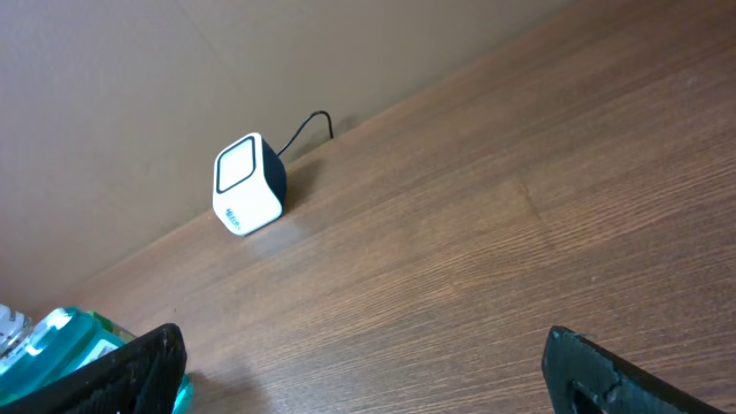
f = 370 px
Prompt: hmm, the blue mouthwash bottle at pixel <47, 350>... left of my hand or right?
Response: Left.

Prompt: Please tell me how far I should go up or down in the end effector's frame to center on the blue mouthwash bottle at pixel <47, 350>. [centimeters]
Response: Down 14.4 centimeters.

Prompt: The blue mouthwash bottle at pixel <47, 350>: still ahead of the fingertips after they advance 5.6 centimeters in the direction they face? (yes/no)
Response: Yes.

